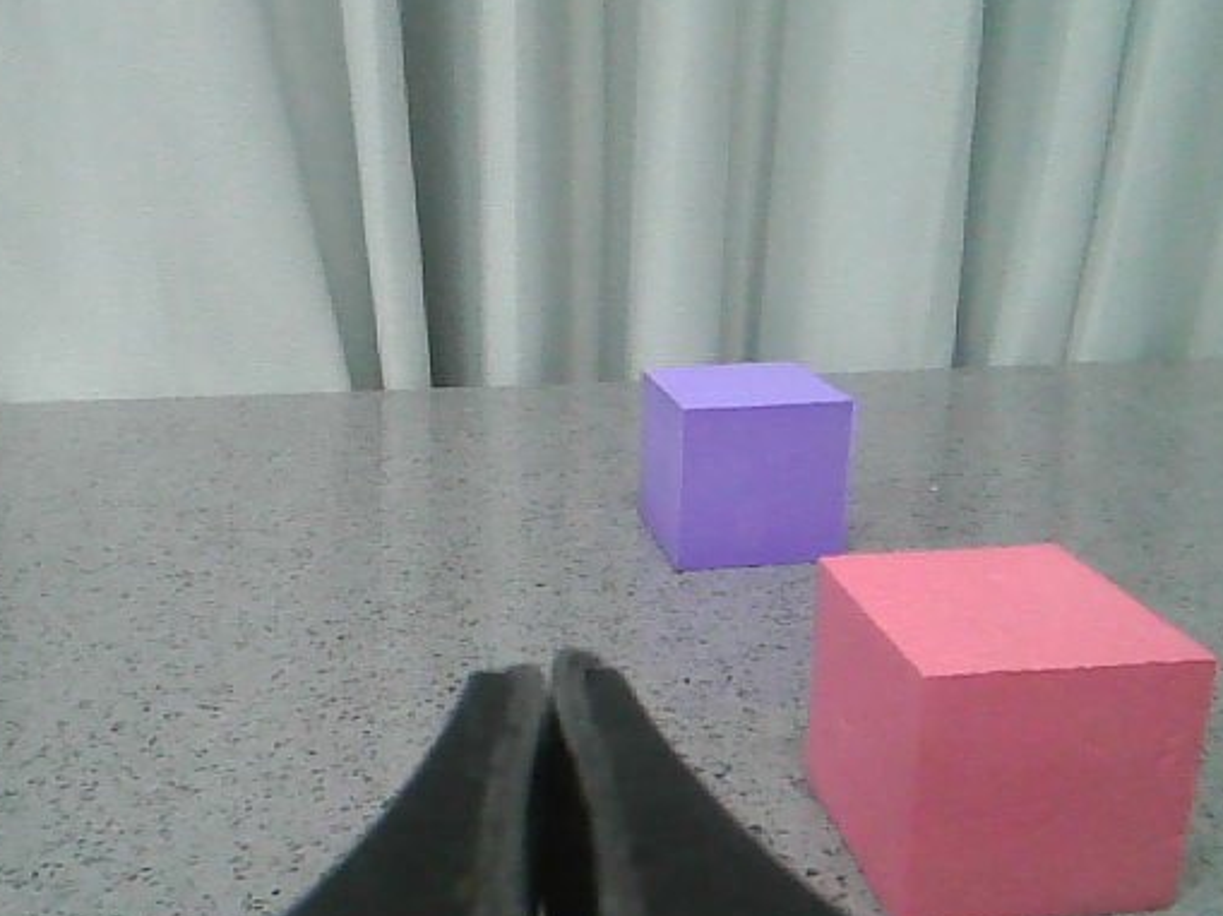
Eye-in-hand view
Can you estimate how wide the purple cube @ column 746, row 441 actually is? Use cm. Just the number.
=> 7.6
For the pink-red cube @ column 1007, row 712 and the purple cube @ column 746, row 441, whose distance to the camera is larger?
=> purple cube
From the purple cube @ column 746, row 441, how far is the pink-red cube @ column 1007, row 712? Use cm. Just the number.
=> 18.4
